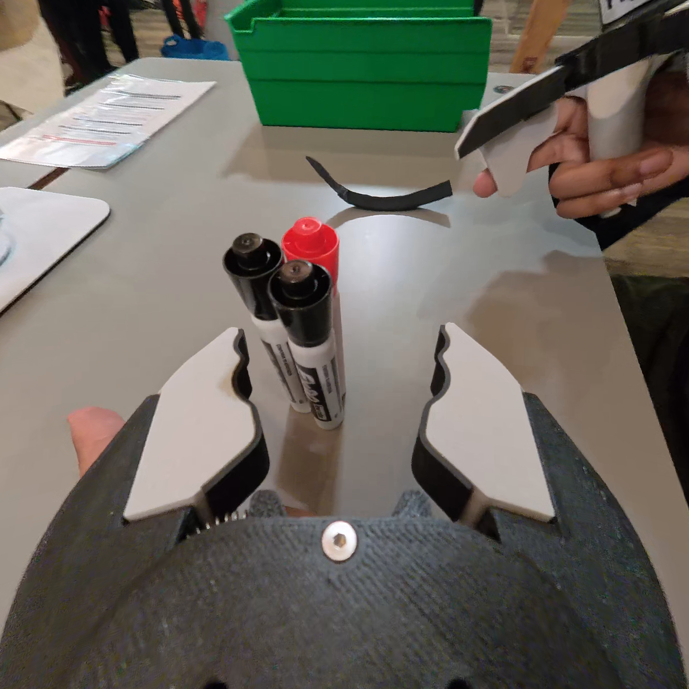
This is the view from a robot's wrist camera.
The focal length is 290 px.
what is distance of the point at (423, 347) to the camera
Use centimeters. 20.4
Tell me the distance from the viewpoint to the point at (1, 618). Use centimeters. 13.2
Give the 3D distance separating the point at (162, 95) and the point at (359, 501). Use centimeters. 65.5
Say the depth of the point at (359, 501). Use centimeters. 15.4
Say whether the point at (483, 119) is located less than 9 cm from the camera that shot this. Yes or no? No
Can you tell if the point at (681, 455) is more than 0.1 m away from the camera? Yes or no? Yes
